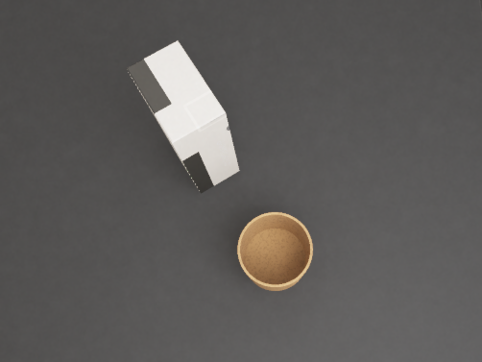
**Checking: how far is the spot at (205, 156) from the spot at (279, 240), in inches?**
3

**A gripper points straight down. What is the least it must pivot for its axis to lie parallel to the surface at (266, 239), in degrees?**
90

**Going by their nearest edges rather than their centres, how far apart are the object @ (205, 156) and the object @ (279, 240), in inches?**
2

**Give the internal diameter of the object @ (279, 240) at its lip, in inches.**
2

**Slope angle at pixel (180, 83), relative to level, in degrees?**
0

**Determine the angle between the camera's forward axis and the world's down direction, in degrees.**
18

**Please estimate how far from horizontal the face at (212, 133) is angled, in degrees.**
90

